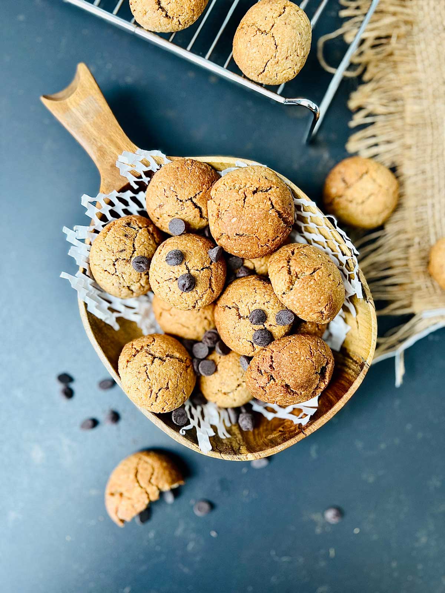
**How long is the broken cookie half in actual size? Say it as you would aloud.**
Fifty-one millimetres

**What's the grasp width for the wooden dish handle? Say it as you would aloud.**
Twenty-six millimetres

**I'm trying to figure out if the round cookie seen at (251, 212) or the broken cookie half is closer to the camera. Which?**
The round cookie

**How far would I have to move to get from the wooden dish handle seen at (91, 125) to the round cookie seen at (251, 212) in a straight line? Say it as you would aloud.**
One hundred sixteen millimetres

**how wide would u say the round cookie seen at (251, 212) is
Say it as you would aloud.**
Forty-six millimetres

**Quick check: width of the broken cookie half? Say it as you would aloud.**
Thirty-two millimetres

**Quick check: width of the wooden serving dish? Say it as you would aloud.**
One hundred forty-seven millimetres

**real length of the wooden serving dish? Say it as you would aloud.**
Two hundred thirty-eight millimetres

